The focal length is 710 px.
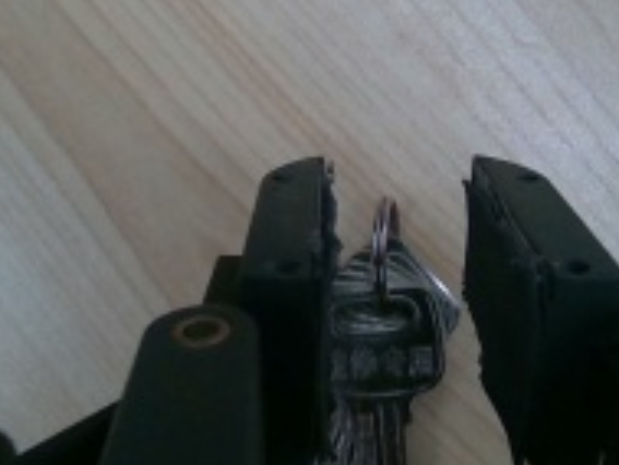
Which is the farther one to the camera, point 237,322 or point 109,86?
point 109,86

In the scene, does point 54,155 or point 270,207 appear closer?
point 270,207

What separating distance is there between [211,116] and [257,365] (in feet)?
0.274

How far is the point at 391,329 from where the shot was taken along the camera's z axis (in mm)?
125

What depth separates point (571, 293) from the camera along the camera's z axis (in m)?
0.073

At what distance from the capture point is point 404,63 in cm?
13.8

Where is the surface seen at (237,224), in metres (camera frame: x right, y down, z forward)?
(-0.014, -0.002, 0.141)

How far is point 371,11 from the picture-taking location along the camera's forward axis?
13.8 cm

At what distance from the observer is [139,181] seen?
143 mm

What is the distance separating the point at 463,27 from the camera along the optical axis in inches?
5.37

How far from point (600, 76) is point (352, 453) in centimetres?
8.6

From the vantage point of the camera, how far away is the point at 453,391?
13.7 cm

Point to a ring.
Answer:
(384, 358)

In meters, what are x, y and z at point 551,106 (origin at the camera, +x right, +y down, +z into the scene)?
(0.047, -0.024, 0.135)

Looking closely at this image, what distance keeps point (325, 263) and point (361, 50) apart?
0.067 metres

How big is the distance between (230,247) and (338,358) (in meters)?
0.035

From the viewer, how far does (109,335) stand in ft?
0.473
